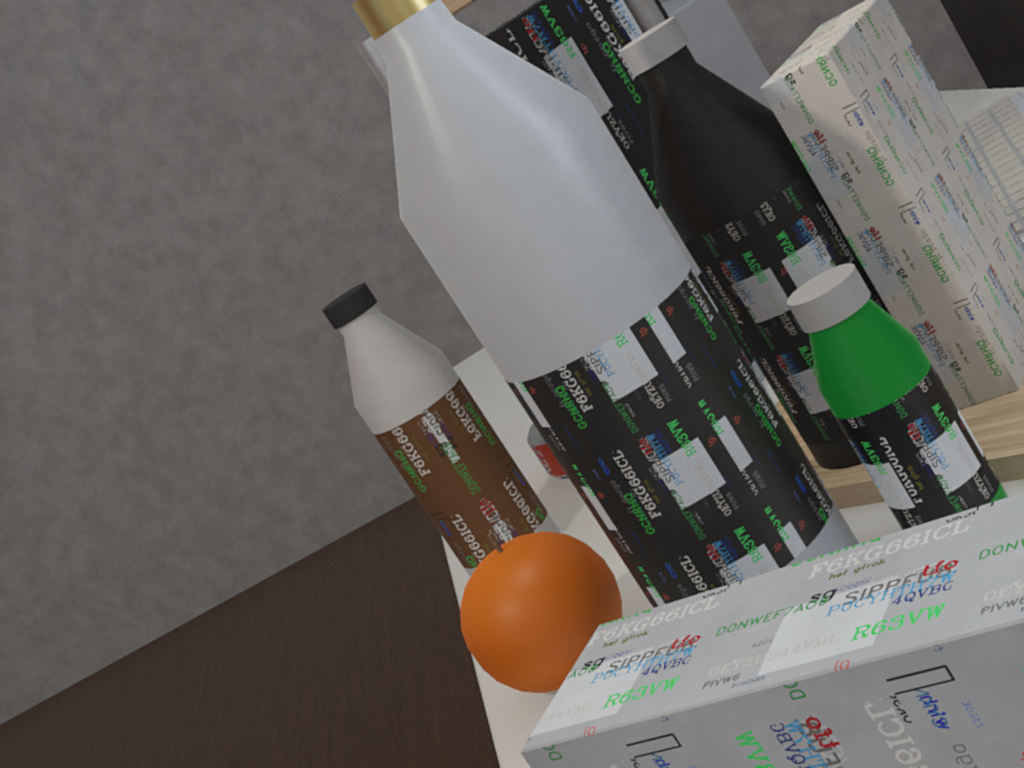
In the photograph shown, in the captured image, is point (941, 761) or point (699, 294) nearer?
point (941, 761)

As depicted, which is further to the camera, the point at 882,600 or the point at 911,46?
the point at 911,46

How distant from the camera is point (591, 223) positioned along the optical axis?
1.868 feet

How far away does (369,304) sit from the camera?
88.1 cm

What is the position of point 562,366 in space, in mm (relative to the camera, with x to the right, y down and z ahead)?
(19, -7, 581)

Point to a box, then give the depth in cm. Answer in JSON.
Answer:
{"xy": [908, 196], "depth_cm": 67.0}

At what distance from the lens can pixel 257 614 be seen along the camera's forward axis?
169.23 inches

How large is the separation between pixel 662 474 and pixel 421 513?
3685 millimetres

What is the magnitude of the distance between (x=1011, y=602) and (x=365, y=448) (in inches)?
159.06

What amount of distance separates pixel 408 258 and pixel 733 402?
3.66m

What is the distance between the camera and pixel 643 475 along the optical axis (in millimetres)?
590

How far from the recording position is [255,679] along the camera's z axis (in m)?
3.76

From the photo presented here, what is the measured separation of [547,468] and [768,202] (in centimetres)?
37.0

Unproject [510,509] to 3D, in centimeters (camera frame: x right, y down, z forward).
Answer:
(-0.1, 7.4, 89.4)

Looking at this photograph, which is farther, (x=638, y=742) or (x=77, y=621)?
(x=77, y=621)

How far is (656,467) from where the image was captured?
58.8 centimetres

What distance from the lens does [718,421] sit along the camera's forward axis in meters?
0.59

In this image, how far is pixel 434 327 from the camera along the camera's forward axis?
14.025 feet
